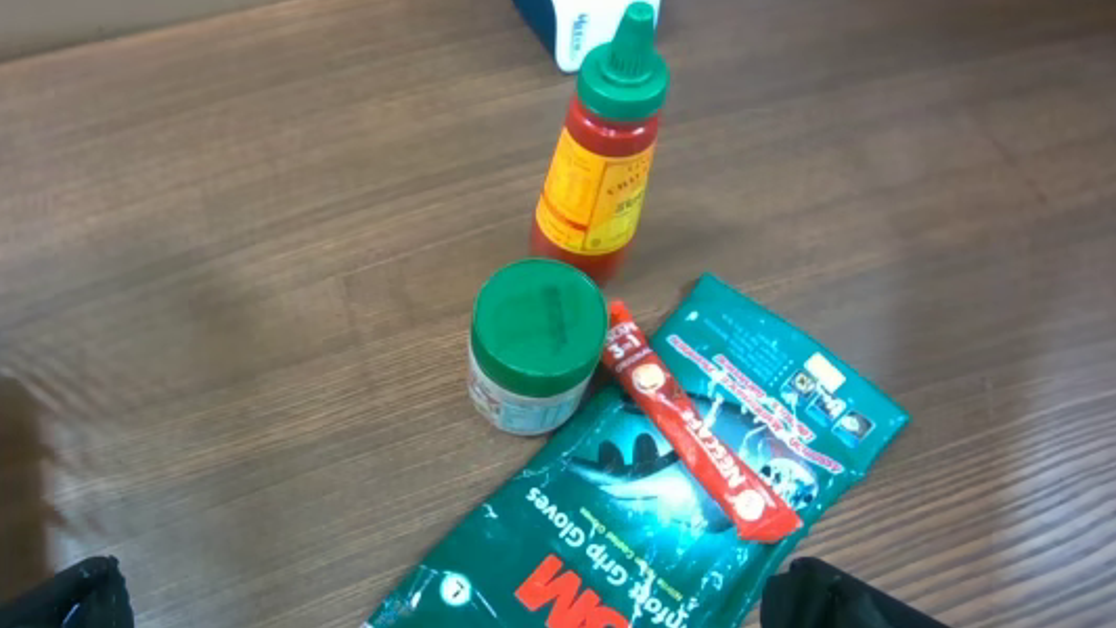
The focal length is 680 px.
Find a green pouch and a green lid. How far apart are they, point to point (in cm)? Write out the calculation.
Green pouch: at (555, 622), depth ≈ 32.5 cm
Green lid: at (537, 323), depth ≈ 32.6 cm
Gap across the image ≈ 14.4 cm
Depth gap = 32.6 - 32.5 = 0.1 cm
Total distance = sqrt(gap across the image^2 + depth gap^2) = sqrt(14.4^2 + 0.1^2) = 14.4 cm
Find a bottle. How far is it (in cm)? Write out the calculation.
Position in the image: (589, 208)
Opposite edges: (566, 125), (652, 152)
Size in pixels = sqrt((652 - 566)^2 + (152 - 125)^2) = 90 px
Actual size ≈ 4.4 cm
Distance from the camera = focal length * actual size / size in pixels = 680 * 4.4 / 90 = 33.2 cm
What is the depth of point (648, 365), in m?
0.380
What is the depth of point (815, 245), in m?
0.447
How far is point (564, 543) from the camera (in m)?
0.345
